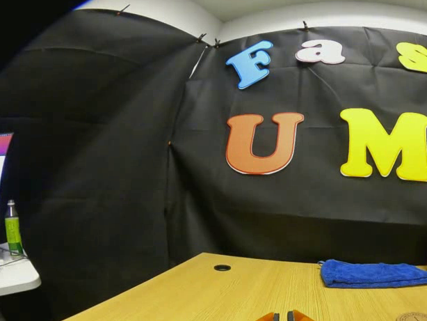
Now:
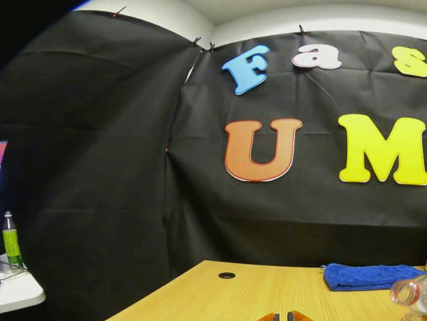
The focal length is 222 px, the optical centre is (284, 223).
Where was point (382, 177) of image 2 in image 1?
[385, 172]
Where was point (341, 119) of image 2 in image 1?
[343, 113]
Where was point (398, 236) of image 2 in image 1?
[400, 233]
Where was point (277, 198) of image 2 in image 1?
[277, 192]
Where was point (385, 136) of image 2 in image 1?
[388, 130]
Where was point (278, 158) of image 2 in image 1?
[279, 151]
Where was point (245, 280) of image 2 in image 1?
[240, 273]
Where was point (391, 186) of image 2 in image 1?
[394, 181]
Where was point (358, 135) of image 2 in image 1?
[360, 129]
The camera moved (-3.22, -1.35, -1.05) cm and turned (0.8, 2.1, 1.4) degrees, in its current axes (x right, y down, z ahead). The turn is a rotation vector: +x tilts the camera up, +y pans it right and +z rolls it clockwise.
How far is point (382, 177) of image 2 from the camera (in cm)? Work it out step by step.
In image 1: (385, 172)
Lens distortion: too large to triangulate
Depth ≈ 74.5 cm
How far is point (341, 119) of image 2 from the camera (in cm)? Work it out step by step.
In image 1: (343, 113)
Lens distortion: too large to triangulate
Depth ≈ 76.8 cm
